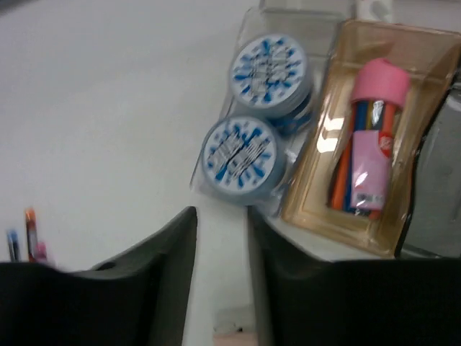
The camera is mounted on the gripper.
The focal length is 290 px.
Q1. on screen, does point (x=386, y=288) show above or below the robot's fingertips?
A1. Below.

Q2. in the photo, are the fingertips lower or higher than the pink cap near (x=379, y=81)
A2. Lower.

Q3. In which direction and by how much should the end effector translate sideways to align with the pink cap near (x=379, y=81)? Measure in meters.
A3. Right by 0.121 metres.

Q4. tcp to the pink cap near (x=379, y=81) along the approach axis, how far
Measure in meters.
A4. 0.116 metres.

